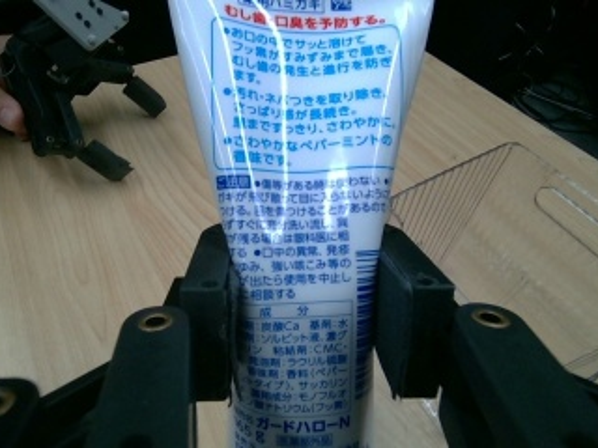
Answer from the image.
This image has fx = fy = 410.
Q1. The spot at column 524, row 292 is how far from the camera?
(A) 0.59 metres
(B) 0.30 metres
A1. B

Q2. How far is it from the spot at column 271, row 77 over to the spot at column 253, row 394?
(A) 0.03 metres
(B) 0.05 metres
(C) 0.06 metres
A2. C

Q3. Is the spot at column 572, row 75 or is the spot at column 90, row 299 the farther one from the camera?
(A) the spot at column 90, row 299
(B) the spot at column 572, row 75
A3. B

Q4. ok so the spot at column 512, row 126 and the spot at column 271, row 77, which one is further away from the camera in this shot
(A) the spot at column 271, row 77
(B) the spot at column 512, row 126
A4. B

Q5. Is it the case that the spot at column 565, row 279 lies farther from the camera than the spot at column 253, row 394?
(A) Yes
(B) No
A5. A

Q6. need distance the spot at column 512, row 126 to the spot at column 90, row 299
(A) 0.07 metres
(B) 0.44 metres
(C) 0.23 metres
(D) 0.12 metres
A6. B

